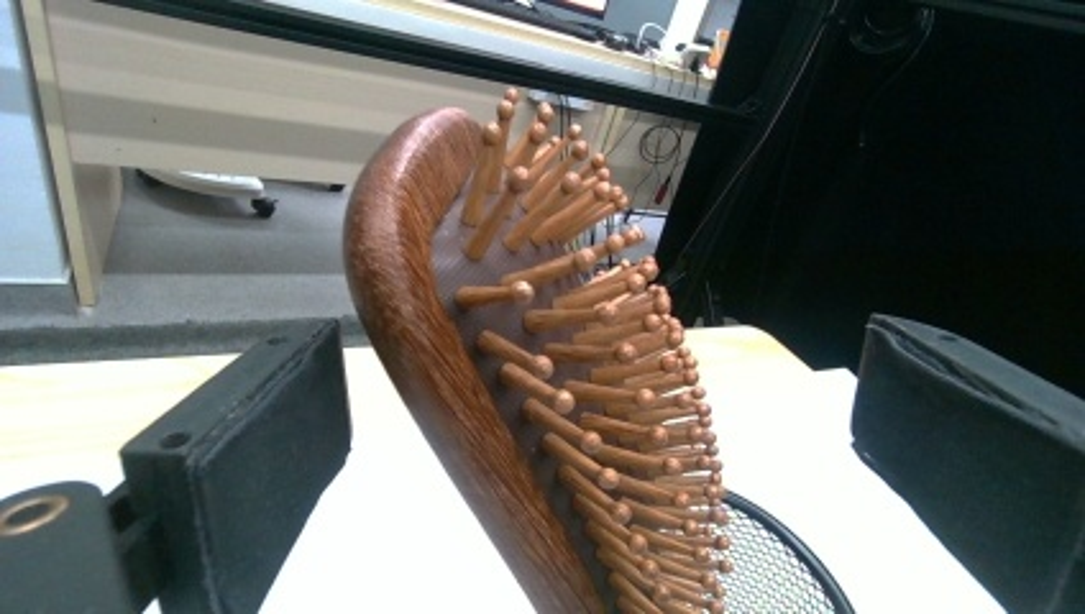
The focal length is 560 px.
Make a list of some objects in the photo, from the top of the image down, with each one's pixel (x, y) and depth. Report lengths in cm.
desk: [295, 90], 113.5 cm
office chair: [229, 185], 163.4 cm
desk: [392, 523], 26.1 cm

